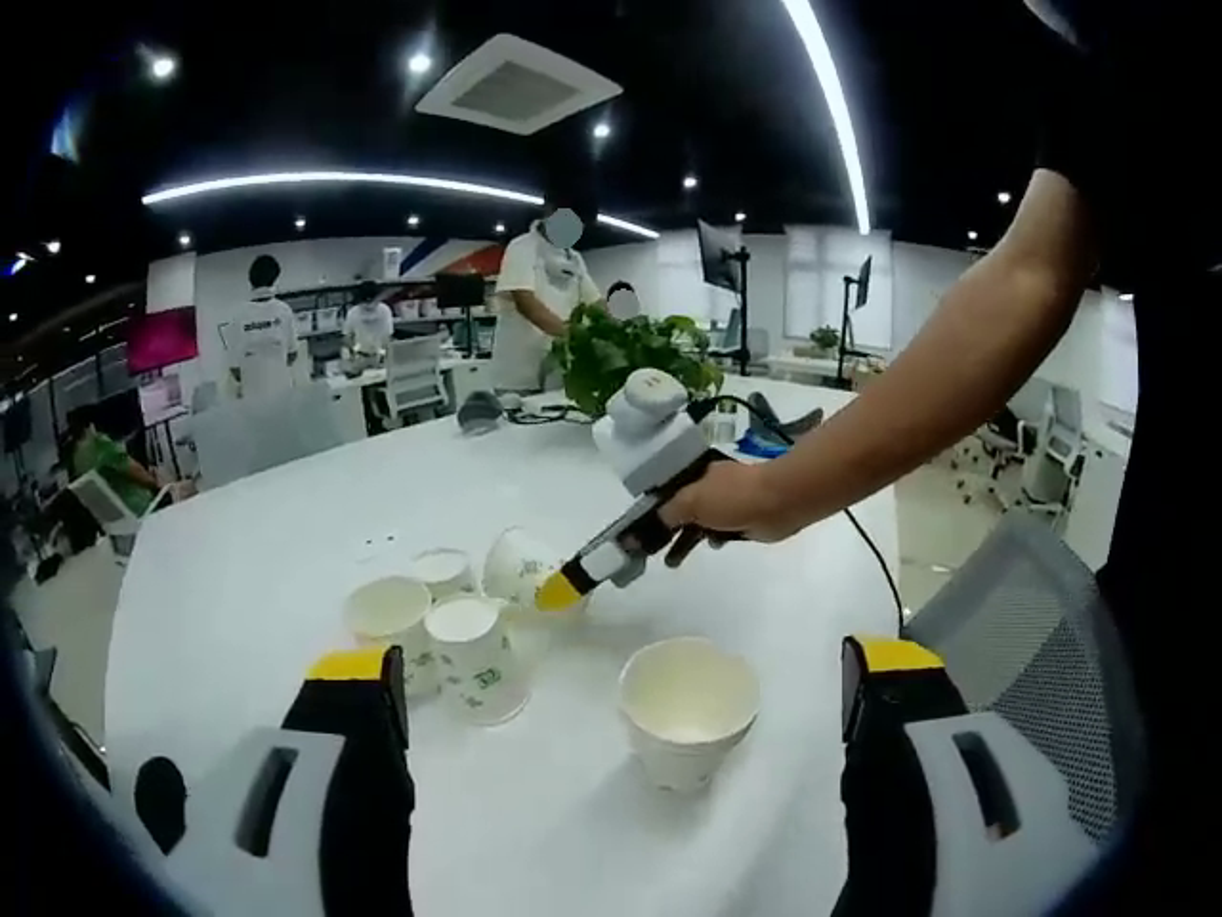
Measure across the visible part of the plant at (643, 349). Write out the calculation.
Real size ≈ 32.8 cm
Edge pixels: (558, 367), (707, 337)
Apparent size = √((707 − 558)² + (367 − 337)²) = 152 px
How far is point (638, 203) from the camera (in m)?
4.89
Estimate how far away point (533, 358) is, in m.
1.55
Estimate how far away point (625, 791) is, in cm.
19.5
